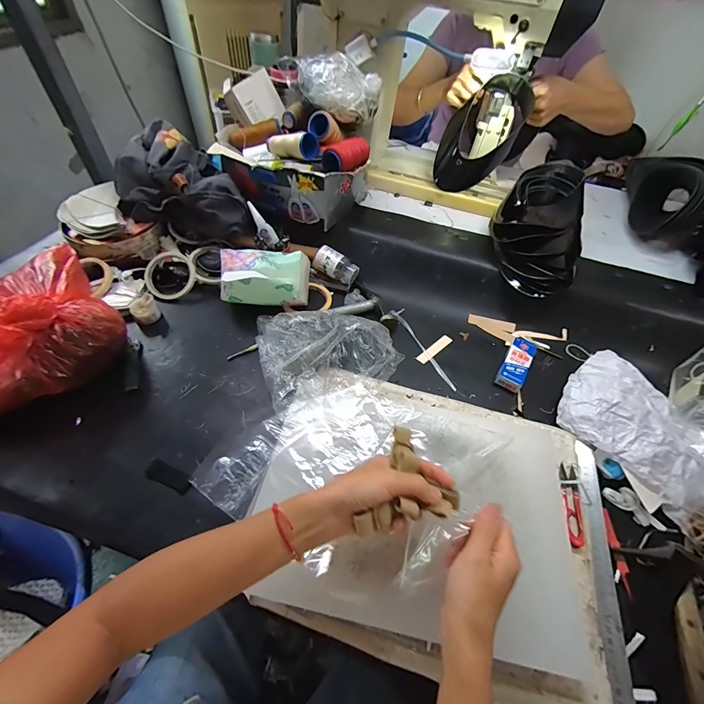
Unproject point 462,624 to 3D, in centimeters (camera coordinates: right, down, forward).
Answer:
(9.0, 22.1, 27.7)

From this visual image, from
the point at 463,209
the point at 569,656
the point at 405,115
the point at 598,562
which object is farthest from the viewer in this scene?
the point at 405,115

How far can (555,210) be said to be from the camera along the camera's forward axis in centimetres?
65.5

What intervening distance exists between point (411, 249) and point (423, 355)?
0.22 m

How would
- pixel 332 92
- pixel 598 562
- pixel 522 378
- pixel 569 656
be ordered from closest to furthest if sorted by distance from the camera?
1. pixel 569 656
2. pixel 598 562
3. pixel 522 378
4. pixel 332 92

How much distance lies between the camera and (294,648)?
2.849 ft

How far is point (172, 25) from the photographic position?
1469 mm

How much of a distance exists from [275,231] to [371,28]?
1.500 ft

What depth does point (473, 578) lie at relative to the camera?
29.3 cm

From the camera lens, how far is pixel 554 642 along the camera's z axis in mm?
344

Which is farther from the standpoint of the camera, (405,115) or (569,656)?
(405,115)

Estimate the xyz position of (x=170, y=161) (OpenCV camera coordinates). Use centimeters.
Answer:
(-33.6, -35.2, 63.4)

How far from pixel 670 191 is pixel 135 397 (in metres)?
1.22

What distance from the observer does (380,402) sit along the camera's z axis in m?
0.48

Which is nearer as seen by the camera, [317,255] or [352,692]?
[352,692]

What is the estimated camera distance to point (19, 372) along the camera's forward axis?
1.390 ft

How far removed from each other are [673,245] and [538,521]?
72.2cm

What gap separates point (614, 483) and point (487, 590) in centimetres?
30.6

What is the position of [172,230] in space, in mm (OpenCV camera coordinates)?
(-369, -249, 702)

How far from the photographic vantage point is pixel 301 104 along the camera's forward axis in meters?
0.71

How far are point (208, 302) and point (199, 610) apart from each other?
20.19 inches

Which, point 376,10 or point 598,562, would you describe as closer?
point 598,562

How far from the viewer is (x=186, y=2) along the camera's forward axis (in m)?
1.40
